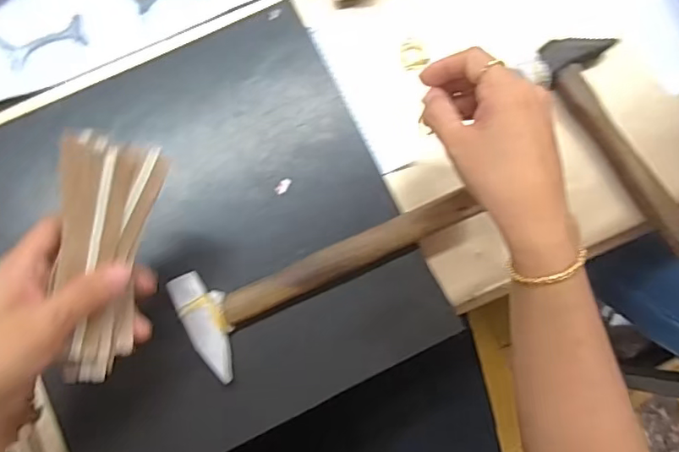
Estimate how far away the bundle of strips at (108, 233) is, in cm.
31.2
